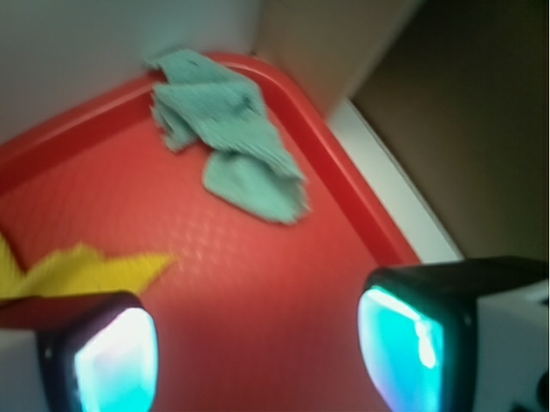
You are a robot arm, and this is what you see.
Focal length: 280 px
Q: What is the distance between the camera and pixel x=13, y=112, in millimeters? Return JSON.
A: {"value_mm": 130}
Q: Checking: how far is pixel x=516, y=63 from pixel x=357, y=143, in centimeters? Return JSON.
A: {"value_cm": 9.6}
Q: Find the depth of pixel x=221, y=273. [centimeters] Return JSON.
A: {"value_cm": 15.6}
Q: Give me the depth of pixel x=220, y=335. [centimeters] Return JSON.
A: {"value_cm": 14.9}
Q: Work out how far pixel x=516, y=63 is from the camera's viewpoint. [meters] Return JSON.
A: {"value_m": 0.114}
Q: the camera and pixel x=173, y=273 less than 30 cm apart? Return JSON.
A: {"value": true}
